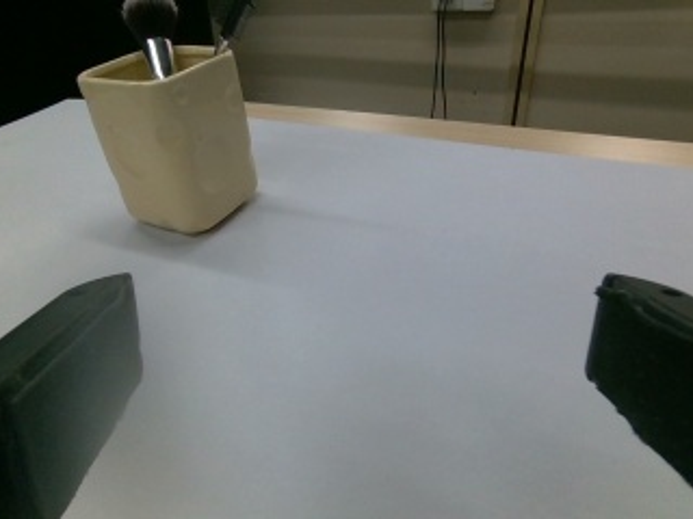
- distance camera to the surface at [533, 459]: 18.4cm
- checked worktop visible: False
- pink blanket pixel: Not in this picture
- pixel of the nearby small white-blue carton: Can't see any nearby small white-blue carton
